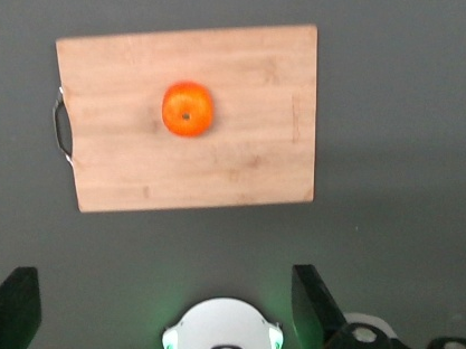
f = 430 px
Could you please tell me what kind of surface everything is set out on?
Everything is set out on a plain, dark grey surface.
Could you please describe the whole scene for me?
A round orange fruit rests on a rectangular, light wooden board with a metal handle on its left side, all on a plain grey surface. Along the bottom edge are dark gripper parts and a rounded white part with a greenish glow beside it.
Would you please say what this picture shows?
The picture shows an orange fruit on a wooden cutting board, seen from above, with parts of a robot gripper at the bottom edge.
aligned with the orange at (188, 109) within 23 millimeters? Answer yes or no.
no
